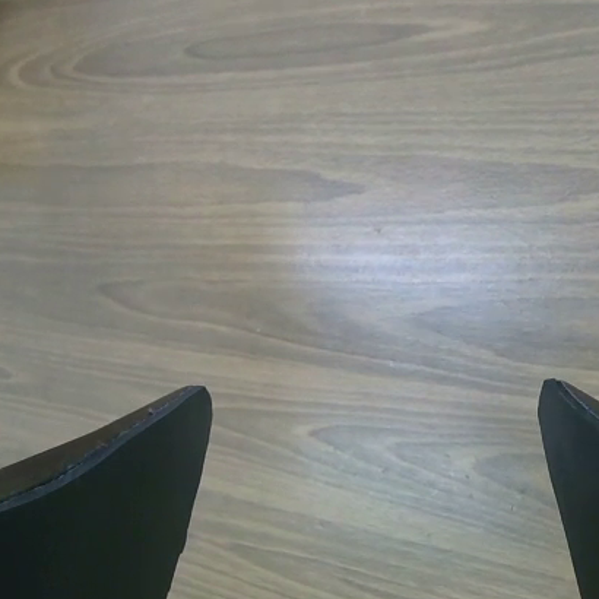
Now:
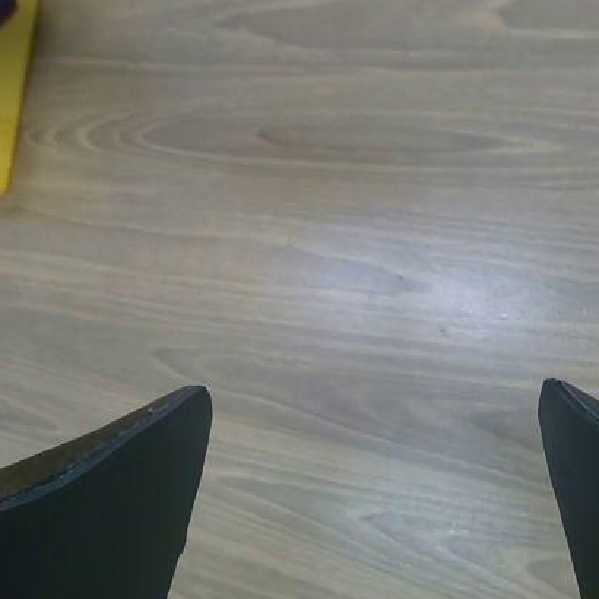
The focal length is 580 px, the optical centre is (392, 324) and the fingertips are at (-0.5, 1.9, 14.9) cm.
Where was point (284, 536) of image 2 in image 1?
[233, 459]
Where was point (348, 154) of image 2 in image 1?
[274, 60]
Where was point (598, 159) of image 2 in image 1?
[525, 33]
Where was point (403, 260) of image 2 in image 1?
[335, 163]
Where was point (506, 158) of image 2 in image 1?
[432, 43]
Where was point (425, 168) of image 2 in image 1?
[352, 65]
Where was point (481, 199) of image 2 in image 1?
[409, 90]
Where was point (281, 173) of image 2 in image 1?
[210, 88]
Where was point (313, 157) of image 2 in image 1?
[240, 67]
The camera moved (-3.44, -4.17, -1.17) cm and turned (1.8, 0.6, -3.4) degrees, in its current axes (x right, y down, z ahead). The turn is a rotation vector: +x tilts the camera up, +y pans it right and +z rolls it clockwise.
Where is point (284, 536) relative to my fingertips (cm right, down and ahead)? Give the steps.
Match in image 1: (233, 459)
Lens distortion: small
Corrected for the turn = (233, 459) rotated by (-1.8, -0.6, 3.4) degrees = (217, 469)
Disparity in x = 217 − 284 = -67 px
Pixels from centre = 217 − 392 = -175 px
Depth = (focal length × move right − pixels from centre × move ahead) / disparity = (580 × (-3.44) − (-175) × (-1.17)) / (-67) = (-1995.2 − 204.75) / (-67) = -2199.95 / (-67) = 32.8 cm
Right of the camera = (x − centre x) × depth / focal length = (284 − 392) × 32.8 / 580 = -6.1 cm
Down from the camera = (y − centre y) × depth / focal length = (536 − 324) × 32.8 / 580 = 12.0 cm
Offset = (right, down, depth) − fingertips = (-6.1, 12.0, 32.8) − (-0.5, 1.9, 14.9) = (-5.6, 10.1, 17.9) cm
Between the fingers? no
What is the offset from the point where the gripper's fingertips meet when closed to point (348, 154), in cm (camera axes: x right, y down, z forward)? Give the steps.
Match in image 1: (274, 60)
Lens distortion: small
Corrected for the turn = (274, 60) rotated by (-1.8, -0.6, 3.4) degrees = (284, 75)
Disparity in y = 75 − 154 = -79 px
Pixels from centre = 75 − 324 = -249 px
Depth = (focal length × move down − pixels from centre × move ahead) / disparity = (580 × (-4.17) − (-249) × (-1.17)) / (-79) = (-2418.6 − 291.33) / (-79) = -2709.93 / (-79) = 34.3 cm
Right of the camera = (x − centre x) × depth / focal length = (348 − 392) × 34.3 / 580 = -2.6 cm
Down from the camera = (y − centre y) × depth / focal length = (154 − 324) × 34.3 / 580 = -10.1 cm
Offset = (right, down, depth) − fingertips = (-2.6, -10.1, 34.3) − (-0.5, 1.9, 14.9) = (-2.1, -12.0, 19.4) cm
Between the fingers? no
